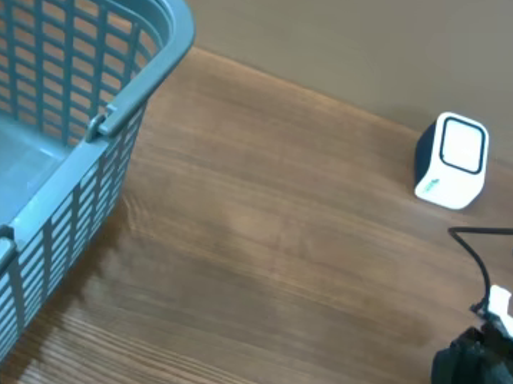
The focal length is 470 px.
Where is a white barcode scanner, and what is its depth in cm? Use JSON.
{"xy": [453, 146], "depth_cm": 70.2}
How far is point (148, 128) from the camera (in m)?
0.68
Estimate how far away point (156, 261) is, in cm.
56.2
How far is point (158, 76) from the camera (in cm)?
33.0
